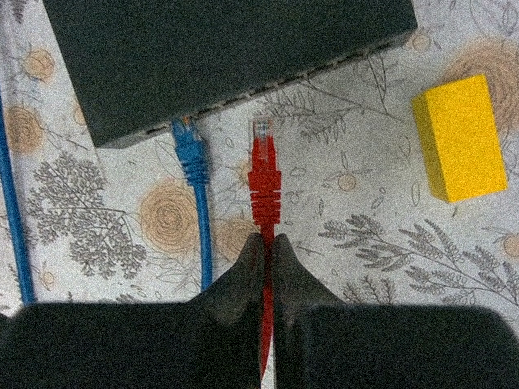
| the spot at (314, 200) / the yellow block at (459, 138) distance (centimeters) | 7 |
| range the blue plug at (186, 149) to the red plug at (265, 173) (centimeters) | 6 |
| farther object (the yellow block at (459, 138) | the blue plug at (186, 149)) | blue plug |
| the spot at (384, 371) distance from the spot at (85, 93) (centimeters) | 18 |
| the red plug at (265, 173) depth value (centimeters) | 14 |
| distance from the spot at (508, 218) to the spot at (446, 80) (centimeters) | 7 |
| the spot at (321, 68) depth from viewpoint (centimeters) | 16 |
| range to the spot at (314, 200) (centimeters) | 18 |
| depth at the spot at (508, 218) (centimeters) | 17 |
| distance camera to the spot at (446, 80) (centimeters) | 17 |
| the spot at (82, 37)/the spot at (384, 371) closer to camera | spot at (384, 371) |
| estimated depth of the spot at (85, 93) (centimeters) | 17 |
